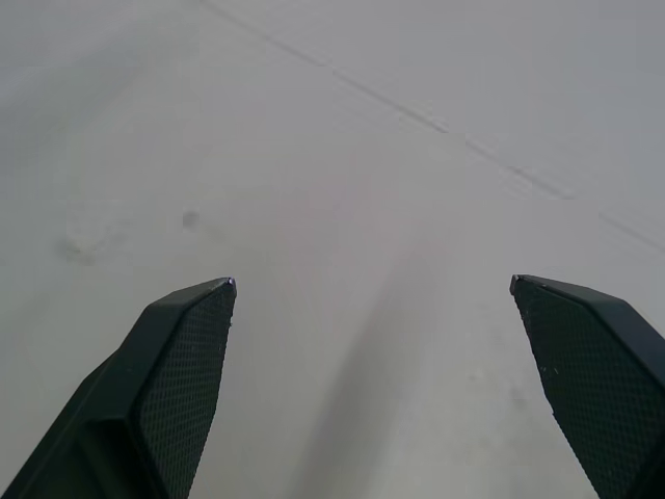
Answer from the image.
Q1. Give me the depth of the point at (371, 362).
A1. That's 168 millimetres.

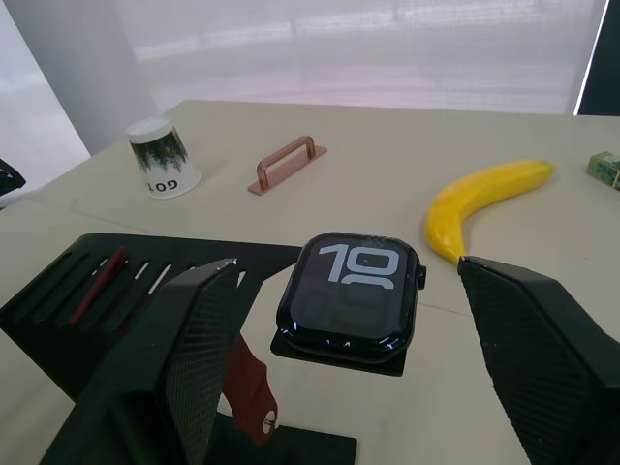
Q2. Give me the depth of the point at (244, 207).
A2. That's 473 millimetres.

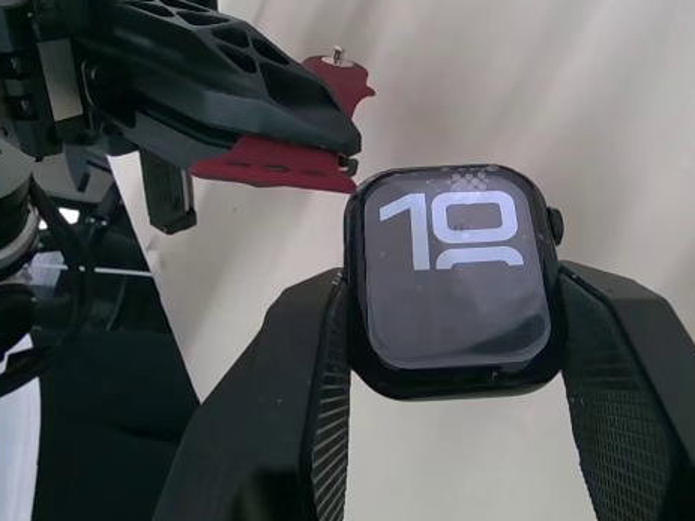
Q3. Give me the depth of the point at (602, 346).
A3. That's 75 millimetres.

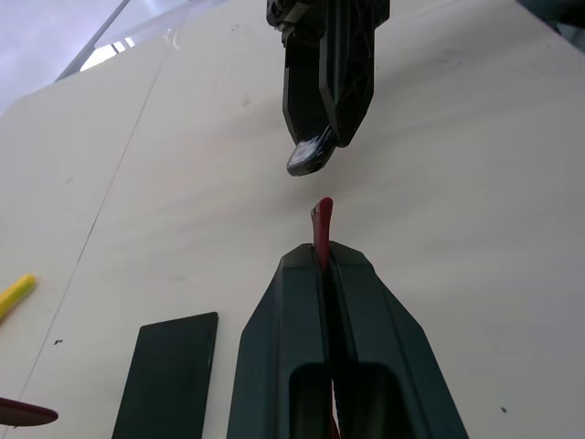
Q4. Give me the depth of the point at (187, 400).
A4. That's 175 millimetres.

